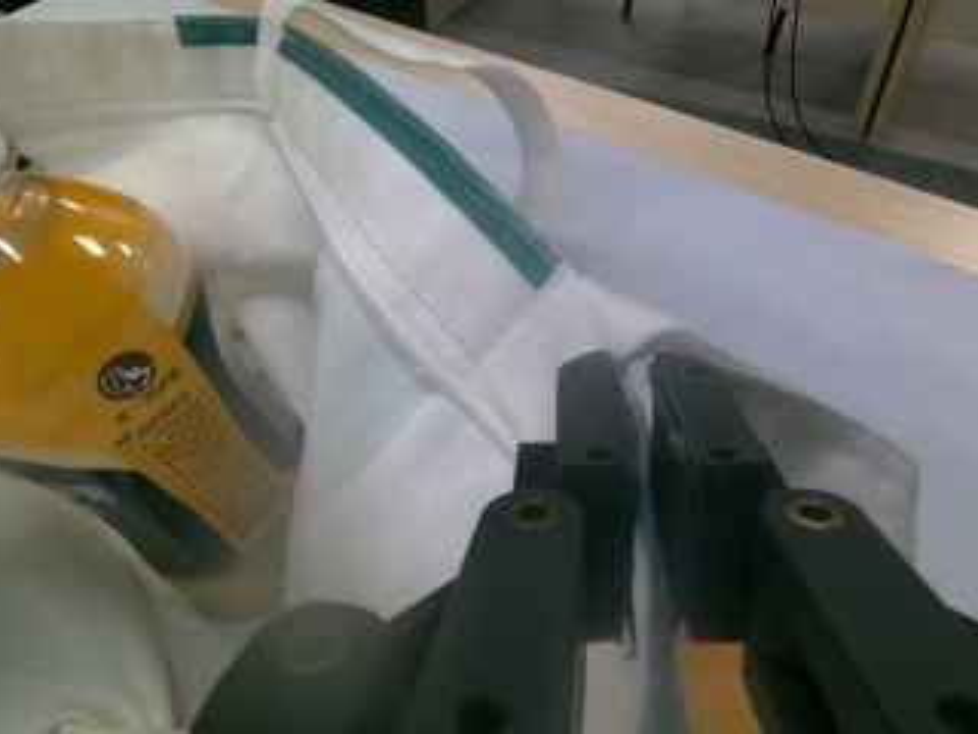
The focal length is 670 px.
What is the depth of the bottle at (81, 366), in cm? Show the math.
Physical size ≈ 5.7 cm
Opposite edges: (12, 470), (170, 233)
Apparent size = √((170 − 12)² + (470 − 233)²) = 285 px
Distance from the camera = focal length × physical size / apparent size = 670 × 5.7 / 285 = 13.4 cm
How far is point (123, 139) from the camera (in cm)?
21.6
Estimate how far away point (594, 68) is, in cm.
164.2
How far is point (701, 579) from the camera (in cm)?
7.9
